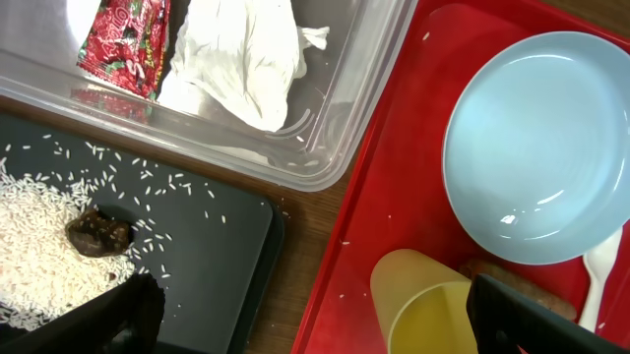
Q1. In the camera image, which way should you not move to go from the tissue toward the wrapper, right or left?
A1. right

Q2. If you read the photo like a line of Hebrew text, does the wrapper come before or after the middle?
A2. after

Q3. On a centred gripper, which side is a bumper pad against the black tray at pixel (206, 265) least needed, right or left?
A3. right

